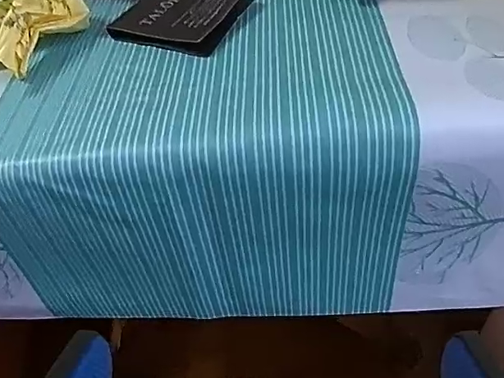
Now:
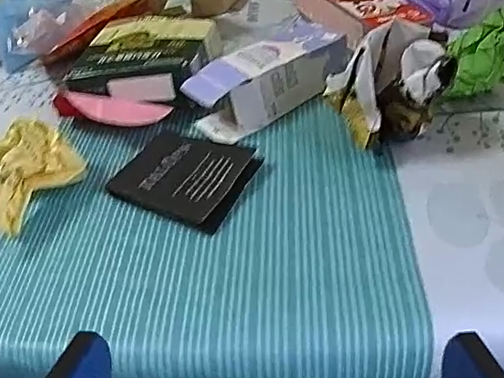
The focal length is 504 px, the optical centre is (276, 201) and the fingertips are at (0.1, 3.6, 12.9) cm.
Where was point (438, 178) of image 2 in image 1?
[417, 11]
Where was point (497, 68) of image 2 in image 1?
out of view
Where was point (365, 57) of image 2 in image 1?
out of view
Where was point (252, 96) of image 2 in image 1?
out of view
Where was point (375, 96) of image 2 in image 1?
out of view
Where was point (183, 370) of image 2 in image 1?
[183, 163]
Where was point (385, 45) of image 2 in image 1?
out of view
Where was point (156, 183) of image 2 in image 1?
[155, 20]
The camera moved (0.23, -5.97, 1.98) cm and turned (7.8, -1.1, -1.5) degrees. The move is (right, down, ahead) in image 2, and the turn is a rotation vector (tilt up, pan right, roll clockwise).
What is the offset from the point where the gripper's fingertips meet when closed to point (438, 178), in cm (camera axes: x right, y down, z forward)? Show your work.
In image 1: (417, 11)
Lens distortion: too large to triangulate
Depth ≈ 26.8 cm
Right of the camera ≈ 8.9 cm
Down from the camera ≈ -1.3 cm
From the fingertips = (right, down, depth) - fingertips = (8.9, -1.3, 26.8) - (0.1, 3.6, 12.9) = (8.8, -4.9, 13.9) cm
Between the fingers? no
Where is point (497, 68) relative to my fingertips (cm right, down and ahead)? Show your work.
In image 1: out of view, so can't triangulate
Depth ≈ 30.0 cm
Right of the camera ≈ 14.5 cm
Down from the camera ≈ -8.7 cm
From the fingertips = (right, down, depth) - fingertips = (14.5, -8.7, 30.0) - (0.1, 3.6, 12.9) = (14.4, -12.3, 17.1) cm
Between the fingers? no
